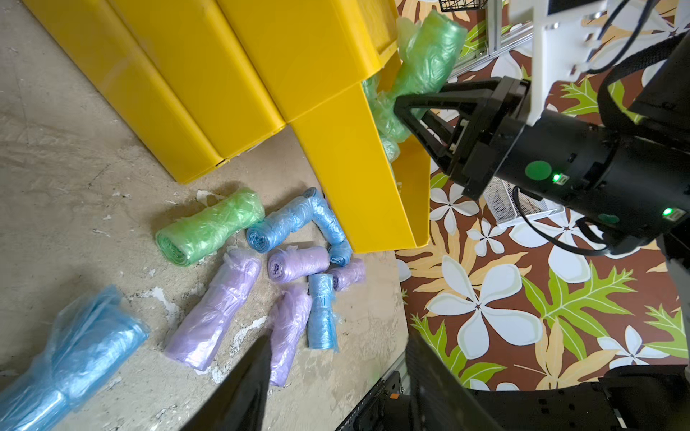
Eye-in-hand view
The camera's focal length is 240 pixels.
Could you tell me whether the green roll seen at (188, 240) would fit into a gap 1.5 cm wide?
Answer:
no
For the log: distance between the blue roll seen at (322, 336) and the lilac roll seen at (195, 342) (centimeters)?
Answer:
~17.9 cm
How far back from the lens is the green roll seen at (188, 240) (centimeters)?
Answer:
~21.2 cm
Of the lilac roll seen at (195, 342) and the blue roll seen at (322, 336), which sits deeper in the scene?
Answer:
the blue roll
